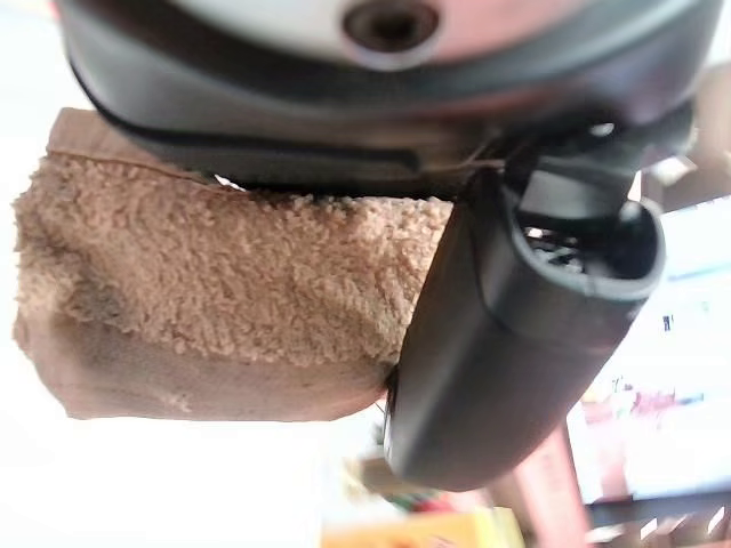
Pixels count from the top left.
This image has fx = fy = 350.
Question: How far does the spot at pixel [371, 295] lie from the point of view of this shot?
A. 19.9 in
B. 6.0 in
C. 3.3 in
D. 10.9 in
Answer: C

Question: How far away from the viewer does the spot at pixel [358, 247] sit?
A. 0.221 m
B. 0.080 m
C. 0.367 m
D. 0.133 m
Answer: B

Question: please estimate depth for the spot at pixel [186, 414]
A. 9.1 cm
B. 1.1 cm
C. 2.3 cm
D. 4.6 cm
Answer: A

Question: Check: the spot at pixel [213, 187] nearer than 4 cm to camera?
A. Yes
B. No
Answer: B

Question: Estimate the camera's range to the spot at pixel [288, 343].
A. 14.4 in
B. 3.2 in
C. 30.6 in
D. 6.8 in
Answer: B

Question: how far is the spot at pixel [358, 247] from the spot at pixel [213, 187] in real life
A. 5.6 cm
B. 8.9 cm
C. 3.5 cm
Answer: C

